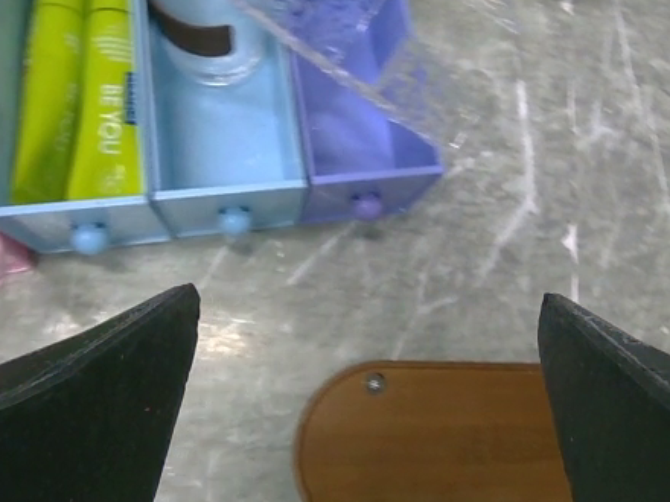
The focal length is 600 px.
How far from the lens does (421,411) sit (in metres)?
0.336

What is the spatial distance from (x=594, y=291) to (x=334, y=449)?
8.20 inches

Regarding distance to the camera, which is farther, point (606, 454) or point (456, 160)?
point (456, 160)

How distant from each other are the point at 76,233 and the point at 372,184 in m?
0.154

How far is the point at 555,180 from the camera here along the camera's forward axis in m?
0.413

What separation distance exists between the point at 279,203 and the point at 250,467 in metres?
0.150

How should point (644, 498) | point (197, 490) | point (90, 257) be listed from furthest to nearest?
point (90, 257) → point (197, 490) → point (644, 498)

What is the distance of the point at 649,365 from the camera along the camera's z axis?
0.092 m

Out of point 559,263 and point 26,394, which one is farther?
point 559,263

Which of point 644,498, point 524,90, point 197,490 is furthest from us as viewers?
point 524,90

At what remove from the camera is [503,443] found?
338mm

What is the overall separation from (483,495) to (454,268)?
13.8cm

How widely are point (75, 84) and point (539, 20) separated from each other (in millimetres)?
331

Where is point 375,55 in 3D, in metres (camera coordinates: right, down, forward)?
(0.028, -0.136, 0.409)

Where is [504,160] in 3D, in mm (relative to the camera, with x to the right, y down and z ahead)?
(120, -64, 411)

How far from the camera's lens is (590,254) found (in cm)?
40.3

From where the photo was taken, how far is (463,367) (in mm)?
345

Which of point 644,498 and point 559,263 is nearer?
point 644,498

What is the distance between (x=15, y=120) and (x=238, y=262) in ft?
0.464

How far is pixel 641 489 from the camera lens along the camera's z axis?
0.084m

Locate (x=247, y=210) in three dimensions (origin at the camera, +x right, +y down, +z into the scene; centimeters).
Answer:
(-4.7, -2.2, 33.4)

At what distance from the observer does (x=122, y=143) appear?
1.153 feet

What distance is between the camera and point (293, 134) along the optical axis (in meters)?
0.326
